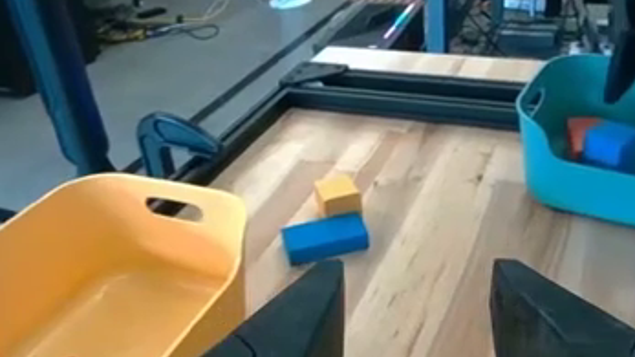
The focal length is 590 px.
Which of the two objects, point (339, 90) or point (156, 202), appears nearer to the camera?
point (156, 202)

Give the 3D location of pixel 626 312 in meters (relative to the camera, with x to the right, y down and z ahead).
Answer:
(0.191, 0.083, 0.350)

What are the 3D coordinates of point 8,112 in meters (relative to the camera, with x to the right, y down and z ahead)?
(-1.477, -0.315, 2.978)

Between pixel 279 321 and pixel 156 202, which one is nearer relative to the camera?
pixel 279 321

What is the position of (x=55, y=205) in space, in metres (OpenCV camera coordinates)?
(-0.167, 0.018, 0.395)

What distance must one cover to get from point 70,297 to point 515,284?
380 mm

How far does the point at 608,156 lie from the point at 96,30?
3687 mm

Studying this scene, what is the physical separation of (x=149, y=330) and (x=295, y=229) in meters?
0.12

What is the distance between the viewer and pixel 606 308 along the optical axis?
35.5 cm

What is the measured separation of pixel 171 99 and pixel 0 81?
94.3 cm

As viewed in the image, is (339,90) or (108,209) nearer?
(108,209)

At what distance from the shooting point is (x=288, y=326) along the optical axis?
7.8cm

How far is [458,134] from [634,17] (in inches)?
8.49

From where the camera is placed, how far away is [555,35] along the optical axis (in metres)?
2.58

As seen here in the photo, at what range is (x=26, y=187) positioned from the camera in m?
2.34

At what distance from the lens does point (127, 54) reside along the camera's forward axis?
11.798 ft

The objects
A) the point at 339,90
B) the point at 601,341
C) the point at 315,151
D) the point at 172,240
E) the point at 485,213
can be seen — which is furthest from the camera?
the point at 339,90

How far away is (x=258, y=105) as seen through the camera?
25.12 inches

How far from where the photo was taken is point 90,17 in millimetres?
3656

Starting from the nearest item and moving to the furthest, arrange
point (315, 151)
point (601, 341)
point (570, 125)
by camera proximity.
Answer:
point (601, 341), point (570, 125), point (315, 151)

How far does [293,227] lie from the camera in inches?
17.53

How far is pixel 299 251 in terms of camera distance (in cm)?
42.7

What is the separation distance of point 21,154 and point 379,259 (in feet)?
8.20
